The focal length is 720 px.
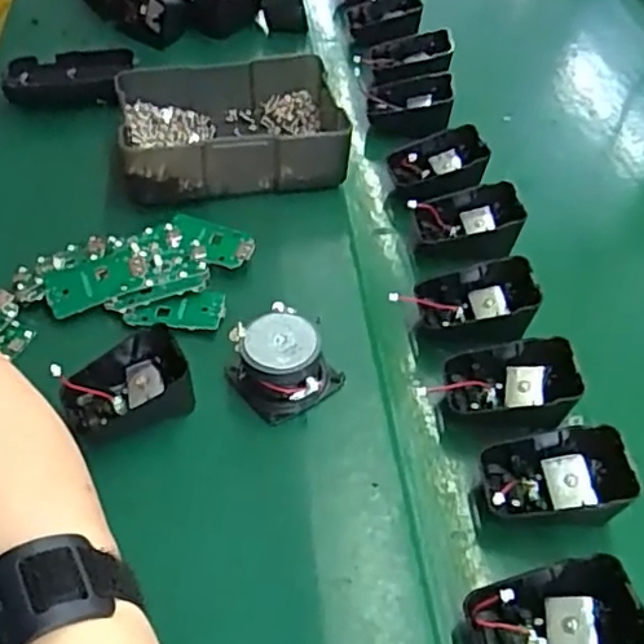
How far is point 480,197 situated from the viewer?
50.5 centimetres

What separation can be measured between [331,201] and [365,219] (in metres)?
0.029

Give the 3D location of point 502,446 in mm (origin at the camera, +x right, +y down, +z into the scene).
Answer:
(92, 65, 376)

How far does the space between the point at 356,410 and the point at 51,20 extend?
565 millimetres

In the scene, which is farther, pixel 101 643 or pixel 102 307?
pixel 102 307

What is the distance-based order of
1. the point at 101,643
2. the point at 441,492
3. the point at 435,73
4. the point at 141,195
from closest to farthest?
the point at 101,643 < the point at 441,492 < the point at 141,195 < the point at 435,73

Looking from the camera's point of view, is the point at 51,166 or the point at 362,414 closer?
the point at 362,414

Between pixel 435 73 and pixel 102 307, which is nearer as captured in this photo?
pixel 102 307

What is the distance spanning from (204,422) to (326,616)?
12.6cm

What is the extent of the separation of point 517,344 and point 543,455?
0.218 ft

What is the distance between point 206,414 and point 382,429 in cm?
9.8

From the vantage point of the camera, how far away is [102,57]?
2.077 ft

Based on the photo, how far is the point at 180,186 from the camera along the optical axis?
0.519m

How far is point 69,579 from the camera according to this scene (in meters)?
0.241

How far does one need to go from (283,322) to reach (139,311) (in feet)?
0.340

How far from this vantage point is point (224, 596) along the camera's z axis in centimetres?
32.4

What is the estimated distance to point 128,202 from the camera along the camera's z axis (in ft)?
1.718

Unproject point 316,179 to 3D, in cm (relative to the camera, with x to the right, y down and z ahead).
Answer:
(-0.6, -10.2, 53.1)

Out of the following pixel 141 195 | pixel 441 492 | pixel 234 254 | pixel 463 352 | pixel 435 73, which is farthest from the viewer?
pixel 435 73

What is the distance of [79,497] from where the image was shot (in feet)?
0.913

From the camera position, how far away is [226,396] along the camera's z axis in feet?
1.343

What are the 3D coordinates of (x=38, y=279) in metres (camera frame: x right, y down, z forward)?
(-0.185, -0.026, 0.461)

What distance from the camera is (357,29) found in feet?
2.283
